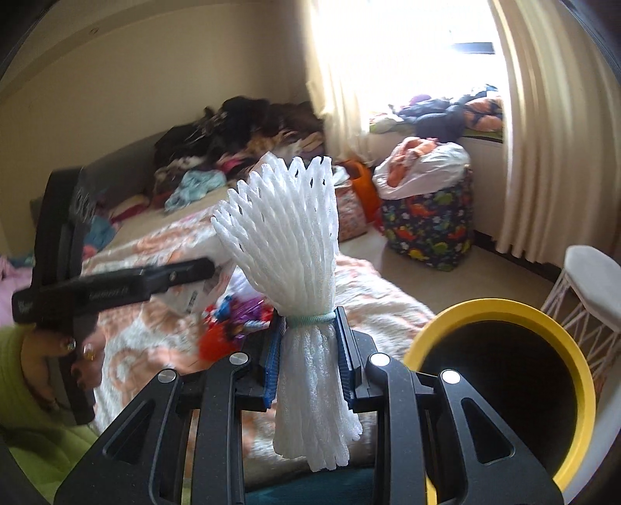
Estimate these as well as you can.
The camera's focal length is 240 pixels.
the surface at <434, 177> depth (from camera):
34.6 in
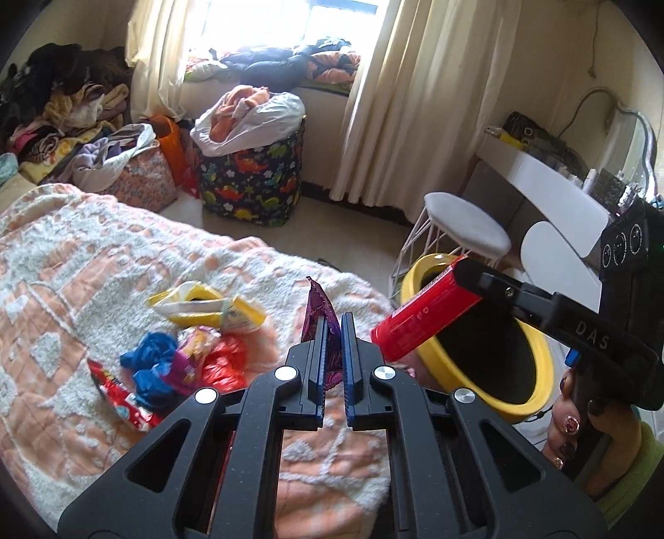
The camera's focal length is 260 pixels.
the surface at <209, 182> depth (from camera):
40.1 in
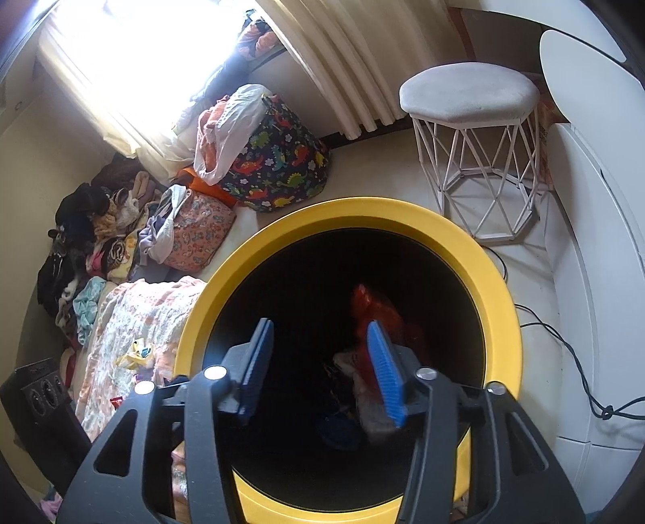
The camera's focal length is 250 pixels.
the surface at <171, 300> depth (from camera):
14.0 in
